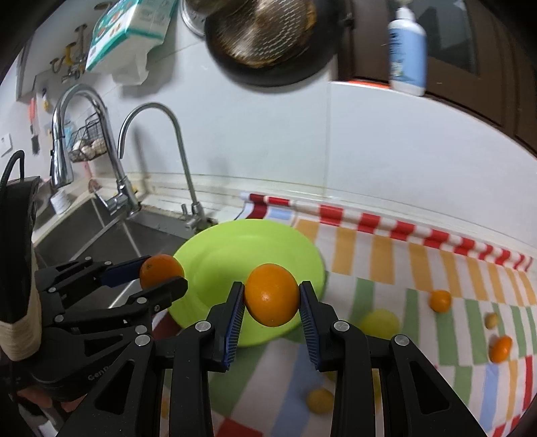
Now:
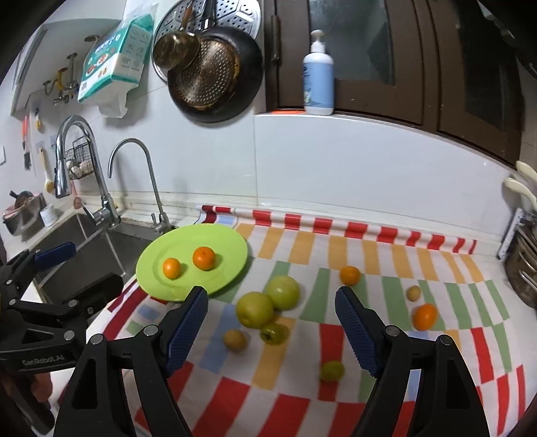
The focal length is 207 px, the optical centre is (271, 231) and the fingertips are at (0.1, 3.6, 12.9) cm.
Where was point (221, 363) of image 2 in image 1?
[300, 429]
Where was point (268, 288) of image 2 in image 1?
[360, 321]
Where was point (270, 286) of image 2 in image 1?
[367, 321]
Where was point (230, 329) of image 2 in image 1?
[313, 387]
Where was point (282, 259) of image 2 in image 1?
[363, 275]
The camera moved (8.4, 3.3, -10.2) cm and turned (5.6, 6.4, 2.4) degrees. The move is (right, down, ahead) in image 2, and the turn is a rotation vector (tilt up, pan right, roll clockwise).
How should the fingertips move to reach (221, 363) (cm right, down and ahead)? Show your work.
Same point in image 1: (300, 429)
Lens distortion: too large to triangulate
Estimated depth ≈ 21.1 cm
Right of the camera ≈ -6.1 cm
Down from the camera ≈ 16.1 cm
Offset = (right, down, depth) - fingertips = (-6.1, 16.1, 21.1) - (0.1, 3.6, 12.9) = (-6.2, 12.5, 8.2) cm
Would the fingertips close on that exact spot? no
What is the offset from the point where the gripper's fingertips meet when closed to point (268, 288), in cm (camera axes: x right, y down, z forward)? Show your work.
Same point in image 1: (360, 321)
Lens distortion: too large to triangulate
Estimated depth ≈ 27.9 cm
Right of the camera ≈ -0.4 cm
Down from the camera ≈ 7.9 cm
Offset = (right, down, depth) - fingertips = (-0.4, 7.9, 27.9) - (0.1, 3.6, 12.9) = (-0.5, 4.3, 15.0) cm
Would the fingertips close on that exact spot? no
